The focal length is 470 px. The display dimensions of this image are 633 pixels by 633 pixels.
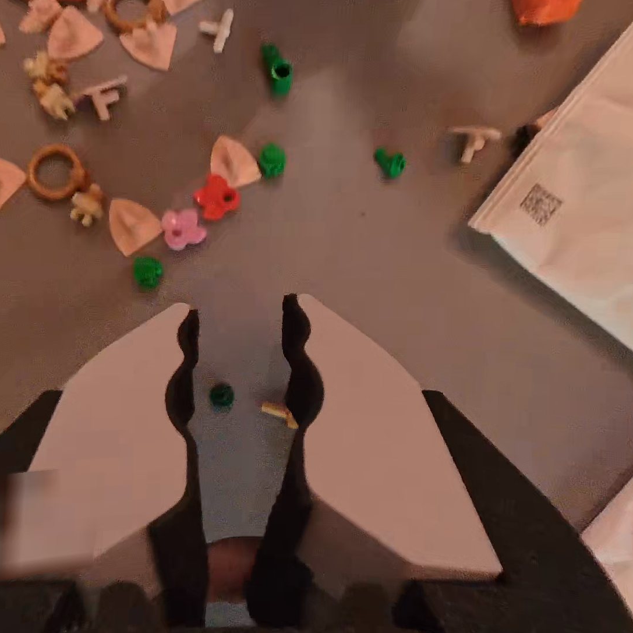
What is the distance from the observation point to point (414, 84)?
178mm

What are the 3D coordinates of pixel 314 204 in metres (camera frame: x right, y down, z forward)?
(-0.003, -0.038, 0.165)

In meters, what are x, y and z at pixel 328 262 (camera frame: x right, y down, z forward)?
(0.002, -0.018, 0.163)

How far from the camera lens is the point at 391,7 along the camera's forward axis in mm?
181

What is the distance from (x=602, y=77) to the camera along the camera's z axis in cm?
17.6

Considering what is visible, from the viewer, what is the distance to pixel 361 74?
175mm

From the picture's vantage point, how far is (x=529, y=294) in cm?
17.5

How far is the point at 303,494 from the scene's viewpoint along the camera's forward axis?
7.1cm

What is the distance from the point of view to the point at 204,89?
164 millimetres

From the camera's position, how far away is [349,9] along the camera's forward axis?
0.178 m

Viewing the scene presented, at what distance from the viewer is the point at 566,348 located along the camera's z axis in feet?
0.571

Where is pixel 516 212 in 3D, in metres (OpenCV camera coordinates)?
(0.063, -0.033, 0.167)
